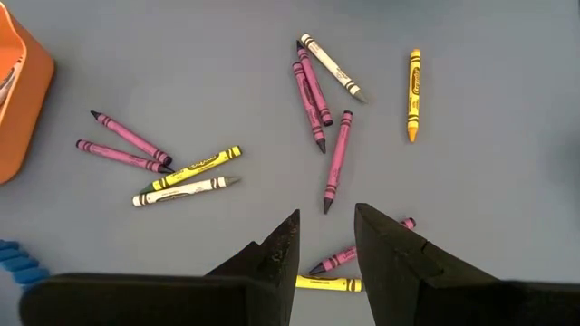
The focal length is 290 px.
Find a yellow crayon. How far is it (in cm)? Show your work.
Position in the image: (227, 155)
Endpoints: (140, 193), (240, 149)
Size in the image = sqrt((240 - 140)**2 + (193 - 149)**2) = 109 px
Actual size ~ 9.2 cm
Distance = focal length * actual size / size in the image = 290 * 9.2 / 109 = 24.5 cm
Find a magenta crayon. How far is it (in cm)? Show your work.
Position in the image: (87, 146)
Endpoints: (76, 143), (173, 172)
Size in the image = sqrt((173 - 76)**2 + (172 - 143)**2) = 101 px
Actual size ~ 9.1 cm
Distance = focal length * actual size / size in the image = 290 * 9.1 / 101 = 26.1 cm
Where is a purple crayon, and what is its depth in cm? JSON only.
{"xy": [304, 91], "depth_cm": 26.5}
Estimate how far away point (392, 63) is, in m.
0.278
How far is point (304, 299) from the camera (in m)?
0.224
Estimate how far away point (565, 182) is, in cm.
24.5
